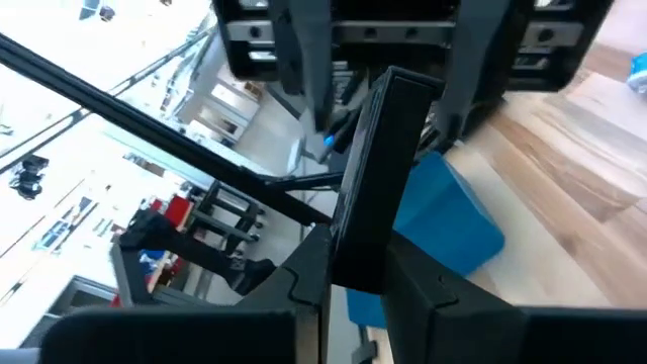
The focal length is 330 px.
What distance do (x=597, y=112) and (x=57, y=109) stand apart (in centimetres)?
448.4

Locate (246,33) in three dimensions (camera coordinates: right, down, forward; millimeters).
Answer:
(-41, -79, 173)

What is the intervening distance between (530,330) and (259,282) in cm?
83.6

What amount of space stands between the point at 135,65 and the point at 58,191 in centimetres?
165.0

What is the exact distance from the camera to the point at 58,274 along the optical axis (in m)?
3.469

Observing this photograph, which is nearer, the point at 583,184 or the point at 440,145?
the point at 583,184

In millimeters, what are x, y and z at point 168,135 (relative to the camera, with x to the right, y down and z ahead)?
(-286, -88, 600)

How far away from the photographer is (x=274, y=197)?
2.177 feet

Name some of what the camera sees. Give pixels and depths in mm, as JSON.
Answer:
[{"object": "black oblong block", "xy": [379, 152], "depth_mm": 88}]

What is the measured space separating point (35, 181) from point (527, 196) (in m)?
4.436

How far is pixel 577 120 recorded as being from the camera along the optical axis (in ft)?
1.385

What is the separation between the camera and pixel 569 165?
15.84 inches

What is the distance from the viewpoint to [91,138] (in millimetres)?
3795

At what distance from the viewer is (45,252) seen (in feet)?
11.276

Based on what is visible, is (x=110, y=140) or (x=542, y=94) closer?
(x=542, y=94)

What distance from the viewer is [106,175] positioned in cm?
389.1

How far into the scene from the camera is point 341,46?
173 mm
